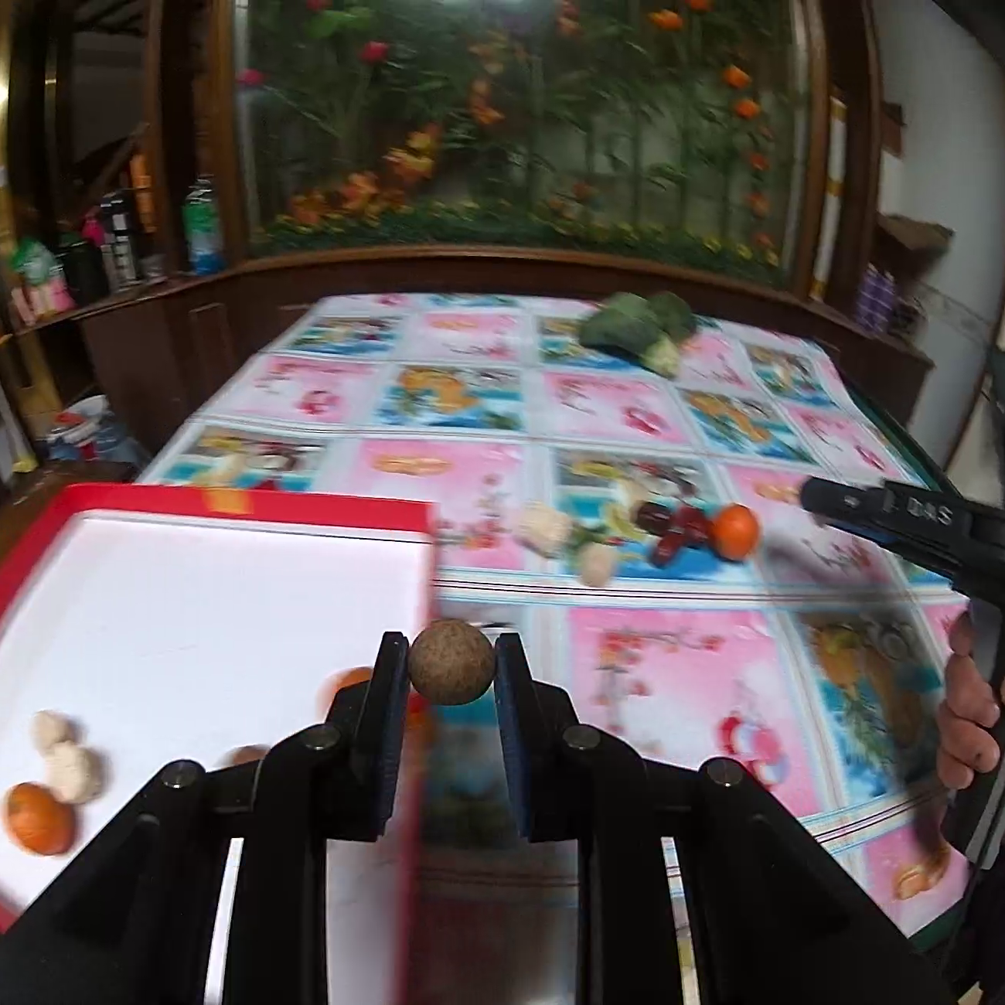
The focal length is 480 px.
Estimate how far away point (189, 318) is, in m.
1.213
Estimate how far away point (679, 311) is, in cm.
45.6
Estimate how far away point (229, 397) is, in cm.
40.3
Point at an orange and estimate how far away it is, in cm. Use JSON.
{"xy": [733, 532], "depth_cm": 24.5}
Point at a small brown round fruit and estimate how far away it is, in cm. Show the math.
Position in the image: (449, 657)
Endpoints: (451, 618), (451, 704)
Size in the image = 704 − 618 = 86 px
Physical size ≈ 2.1 cm
Depth = focal length × physical size / size in the image = 480 × 2.1 / 86 = 11.7 cm
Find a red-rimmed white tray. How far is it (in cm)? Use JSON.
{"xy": [187, 622], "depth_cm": 21.5}
